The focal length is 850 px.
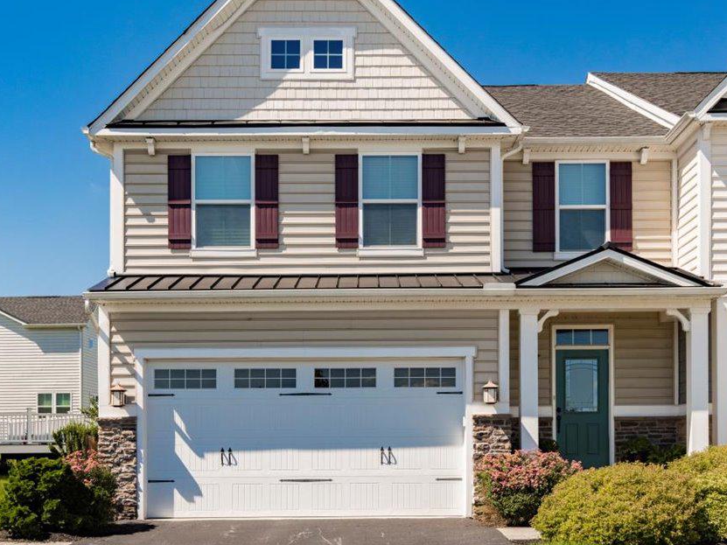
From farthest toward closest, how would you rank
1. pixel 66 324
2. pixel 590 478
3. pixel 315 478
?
pixel 66 324, pixel 315 478, pixel 590 478

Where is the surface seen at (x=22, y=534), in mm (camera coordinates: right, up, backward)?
(-4497, -3448, -10942)

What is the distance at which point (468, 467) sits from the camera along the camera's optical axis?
1305cm

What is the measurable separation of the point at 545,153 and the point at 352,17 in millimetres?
4075

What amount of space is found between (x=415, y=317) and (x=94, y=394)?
70.9ft

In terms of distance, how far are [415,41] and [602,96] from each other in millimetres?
5293

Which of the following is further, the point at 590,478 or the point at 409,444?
the point at 409,444

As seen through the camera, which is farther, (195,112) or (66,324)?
(66,324)

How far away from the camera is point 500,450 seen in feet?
42.6

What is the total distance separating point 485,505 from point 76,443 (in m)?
6.68

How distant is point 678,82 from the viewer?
17590 millimetres

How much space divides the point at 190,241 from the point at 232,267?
801 mm

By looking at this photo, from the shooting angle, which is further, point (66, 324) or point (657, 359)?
point (66, 324)

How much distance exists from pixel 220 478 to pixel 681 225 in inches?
348

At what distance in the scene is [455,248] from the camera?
45.9ft

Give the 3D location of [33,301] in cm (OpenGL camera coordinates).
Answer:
(-1383, -121, -3491)

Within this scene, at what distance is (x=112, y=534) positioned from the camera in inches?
461

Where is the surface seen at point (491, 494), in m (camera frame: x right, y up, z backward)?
(1.86, -3.25, -12.45)

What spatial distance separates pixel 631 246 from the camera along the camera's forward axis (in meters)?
15.0

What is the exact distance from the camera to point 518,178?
15.0 meters

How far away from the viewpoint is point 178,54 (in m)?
13.8

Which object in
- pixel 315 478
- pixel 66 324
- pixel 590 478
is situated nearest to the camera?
pixel 590 478

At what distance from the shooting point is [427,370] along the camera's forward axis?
1342 centimetres
